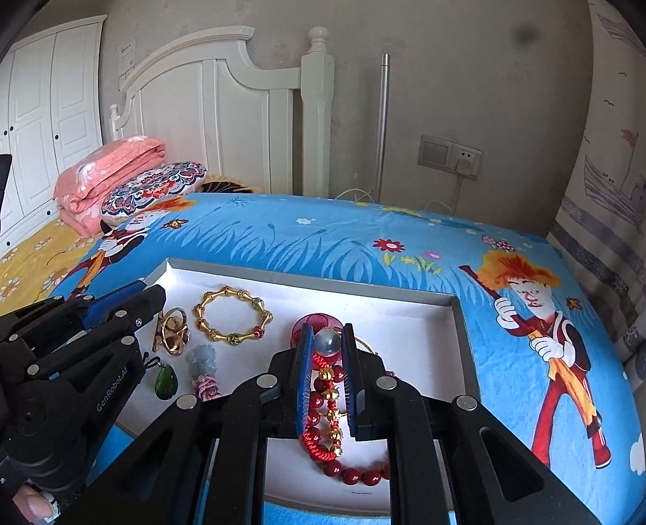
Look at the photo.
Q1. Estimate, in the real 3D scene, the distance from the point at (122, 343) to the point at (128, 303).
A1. That's roughly 41 millimetres.

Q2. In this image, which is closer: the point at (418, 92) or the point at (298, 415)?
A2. The point at (298, 415).

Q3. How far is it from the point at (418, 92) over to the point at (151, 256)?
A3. Just about 700 millimetres.

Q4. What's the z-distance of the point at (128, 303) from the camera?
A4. Approximately 116 millimetres.

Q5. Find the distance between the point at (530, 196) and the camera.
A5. It's roughly 535 millimetres from the lens.

